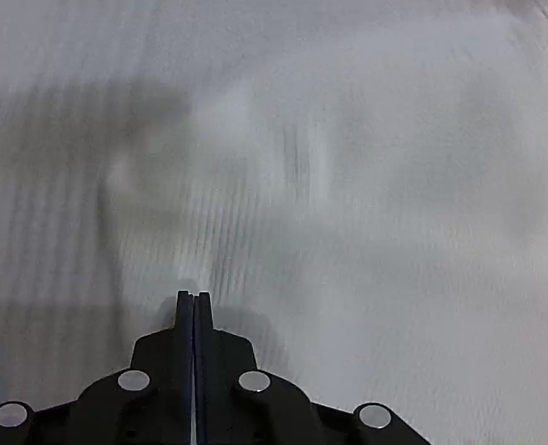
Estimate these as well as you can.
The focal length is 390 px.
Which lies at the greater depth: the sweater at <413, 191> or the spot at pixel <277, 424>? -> The sweater at <413, 191>.
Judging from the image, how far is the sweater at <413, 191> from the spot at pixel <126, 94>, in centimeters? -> Approx. 9.4 cm.
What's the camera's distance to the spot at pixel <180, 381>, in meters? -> Approx. 0.079 m.
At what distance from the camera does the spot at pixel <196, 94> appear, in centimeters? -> Approx. 11.4 cm.
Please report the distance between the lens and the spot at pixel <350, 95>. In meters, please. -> Approx. 0.115 m.
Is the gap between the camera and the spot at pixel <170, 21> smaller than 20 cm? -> Yep.
